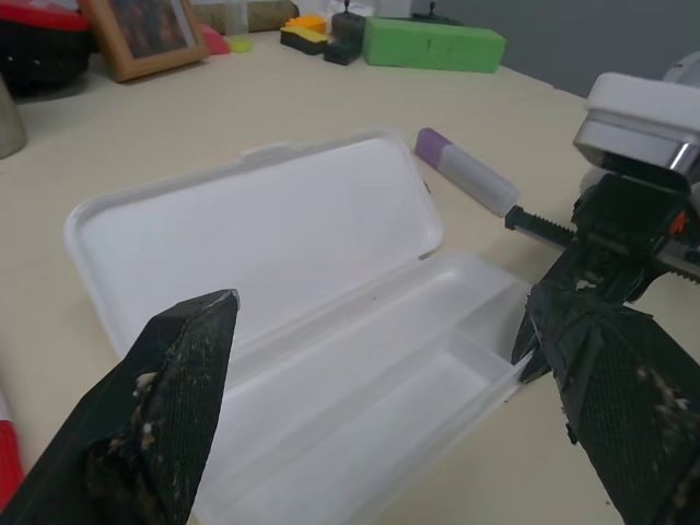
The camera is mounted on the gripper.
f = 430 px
> Which one is less deep in the scene, the spot at (203, 303) or the spot at (114, 295)? Answer in a sentence.
The spot at (203, 303) is in front.
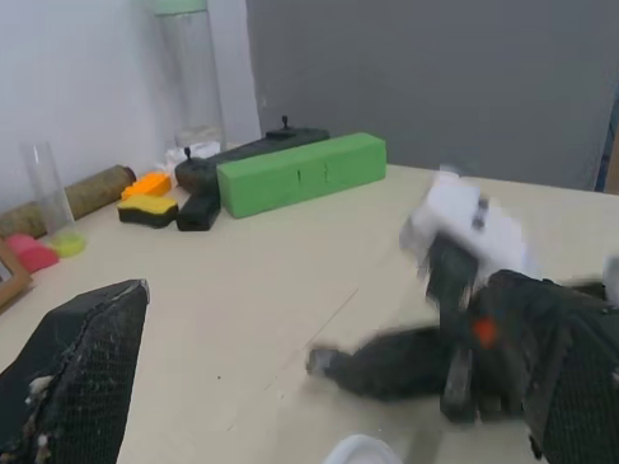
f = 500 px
> Which one is less deep in the scene, the spot at (125, 4) or the spot at (540, 286)? Answer in a sentence.
The spot at (540, 286) is in front.
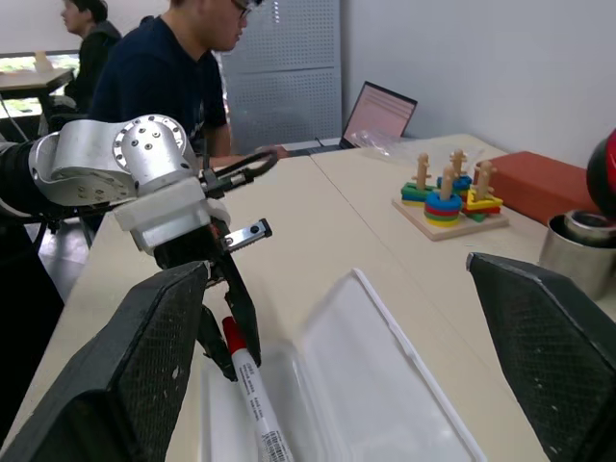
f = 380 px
> Which one is less deep in the scene, the spot at (321, 180) or the spot at (526, 266)? Answer in a sentence.
The spot at (526, 266) is in front.
